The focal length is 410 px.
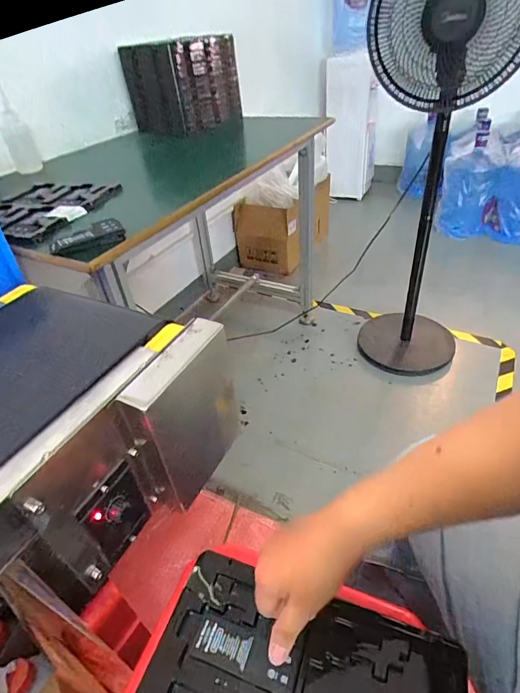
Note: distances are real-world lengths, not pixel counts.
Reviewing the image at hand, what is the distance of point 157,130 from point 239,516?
117.0 centimetres

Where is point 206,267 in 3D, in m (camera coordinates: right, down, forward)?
(-0.229, -0.339, 1.746)

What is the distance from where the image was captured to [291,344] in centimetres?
157.9

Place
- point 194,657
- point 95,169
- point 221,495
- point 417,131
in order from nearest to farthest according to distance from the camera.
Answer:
1. point 194,657
2. point 221,495
3. point 95,169
4. point 417,131

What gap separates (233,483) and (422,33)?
115.1 centimetres

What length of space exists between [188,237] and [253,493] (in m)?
1.096

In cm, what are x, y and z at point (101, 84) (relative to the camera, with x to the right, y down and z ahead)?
(-46.3, -76.7, 119.0)

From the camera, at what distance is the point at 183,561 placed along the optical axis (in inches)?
36.71

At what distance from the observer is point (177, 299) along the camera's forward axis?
1.786 metres

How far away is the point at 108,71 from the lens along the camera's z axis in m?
1.166

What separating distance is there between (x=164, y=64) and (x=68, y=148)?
41.8 cm

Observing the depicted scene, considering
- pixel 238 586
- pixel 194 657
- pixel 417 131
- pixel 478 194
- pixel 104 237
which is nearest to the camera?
pixel 194 657

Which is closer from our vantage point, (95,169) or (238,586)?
(238,586)

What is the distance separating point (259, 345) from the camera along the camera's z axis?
1.532 meters

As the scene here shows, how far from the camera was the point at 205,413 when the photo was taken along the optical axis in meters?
1.279

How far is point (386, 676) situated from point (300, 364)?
1145mm

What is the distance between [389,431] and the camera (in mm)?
1316

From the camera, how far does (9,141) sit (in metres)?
0.958

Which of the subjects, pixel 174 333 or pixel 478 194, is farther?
pixel 478 194

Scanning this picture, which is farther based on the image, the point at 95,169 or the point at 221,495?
the point at 95,169

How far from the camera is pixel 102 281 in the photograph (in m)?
0.681

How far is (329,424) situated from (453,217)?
1286 mm

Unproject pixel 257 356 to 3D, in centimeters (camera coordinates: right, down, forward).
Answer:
(-1.1, 3.8, 149.4)
